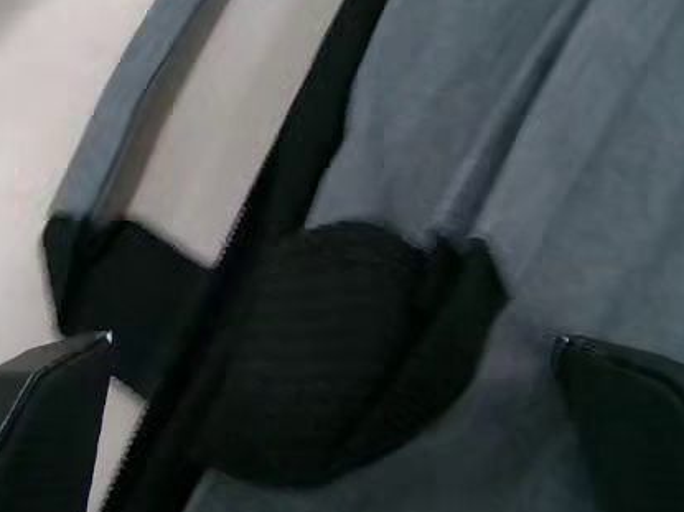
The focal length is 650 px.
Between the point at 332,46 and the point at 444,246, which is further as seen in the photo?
the point at 332,46

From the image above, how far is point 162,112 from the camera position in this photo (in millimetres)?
162

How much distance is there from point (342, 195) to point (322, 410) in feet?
0.14

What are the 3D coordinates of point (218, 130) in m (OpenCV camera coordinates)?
(-0.030, -0.030, 0.159)

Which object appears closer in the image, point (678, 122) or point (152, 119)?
point (678, 122)

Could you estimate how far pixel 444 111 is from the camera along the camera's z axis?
0.373 ft

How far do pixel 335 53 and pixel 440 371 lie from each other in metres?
0.08

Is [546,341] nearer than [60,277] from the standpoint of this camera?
Yes

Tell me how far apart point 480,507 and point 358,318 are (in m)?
0.03

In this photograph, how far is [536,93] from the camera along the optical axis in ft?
0.38

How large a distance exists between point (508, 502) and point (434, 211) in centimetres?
4.5

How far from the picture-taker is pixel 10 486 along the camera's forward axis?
2.37 inches

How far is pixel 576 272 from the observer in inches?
4.13

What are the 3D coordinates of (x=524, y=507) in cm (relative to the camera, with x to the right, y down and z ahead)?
(2.6, 3.6, 9.5)

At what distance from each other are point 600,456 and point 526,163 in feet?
0.15

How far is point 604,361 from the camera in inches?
3.51

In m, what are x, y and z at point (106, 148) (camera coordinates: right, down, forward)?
(-0.057, -0.026, 0.154)

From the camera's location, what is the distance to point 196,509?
93mm

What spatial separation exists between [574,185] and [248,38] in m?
0.10

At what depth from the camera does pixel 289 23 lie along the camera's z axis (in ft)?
0.56

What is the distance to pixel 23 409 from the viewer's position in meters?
0.07
